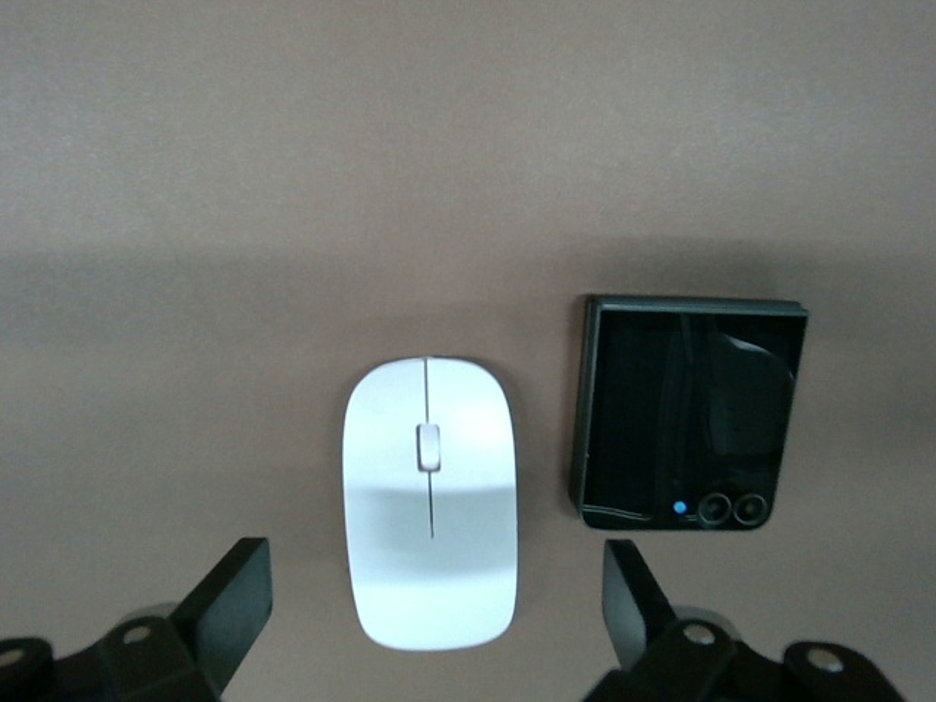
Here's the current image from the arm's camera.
gripper translation to the mouse at (427,439)	0.004 m left / 0.035 m up / 0.018 m forward
